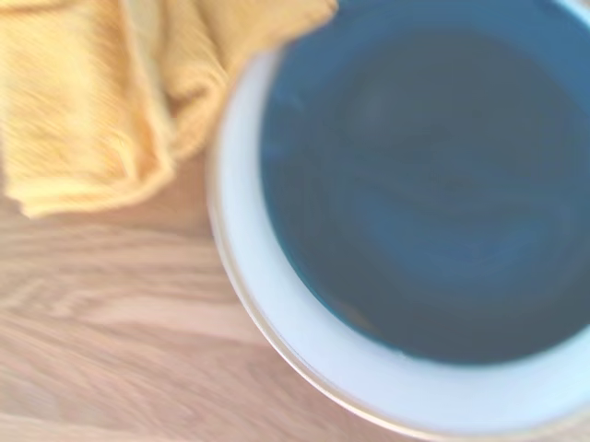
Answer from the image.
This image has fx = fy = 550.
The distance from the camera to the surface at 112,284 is 0.30 m.
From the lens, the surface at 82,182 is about 0.26 m away.
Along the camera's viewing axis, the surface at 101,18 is 0.27 m out.
